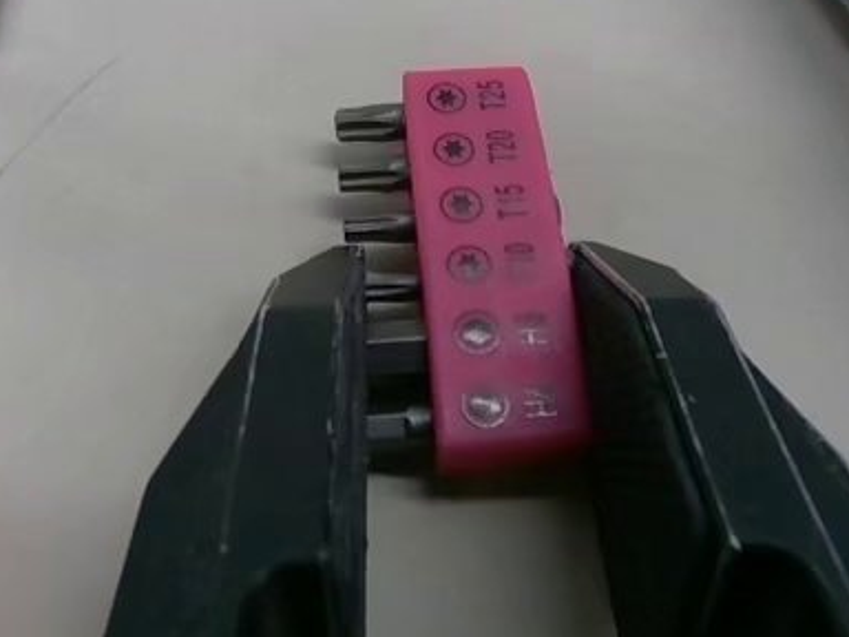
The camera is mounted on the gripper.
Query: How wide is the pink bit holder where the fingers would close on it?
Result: 0.016m
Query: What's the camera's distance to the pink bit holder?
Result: 0.091m
